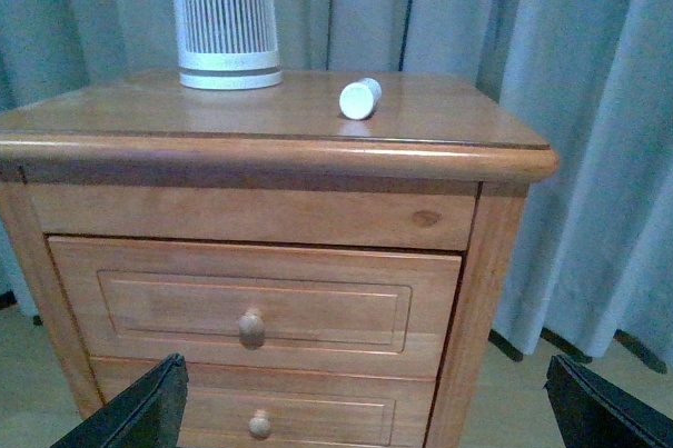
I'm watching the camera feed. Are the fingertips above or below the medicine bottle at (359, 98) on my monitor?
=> below
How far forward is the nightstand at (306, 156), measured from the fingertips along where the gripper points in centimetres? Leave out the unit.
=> 25.8
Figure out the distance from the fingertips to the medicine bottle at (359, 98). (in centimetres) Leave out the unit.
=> 32.9
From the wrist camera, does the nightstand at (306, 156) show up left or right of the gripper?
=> left
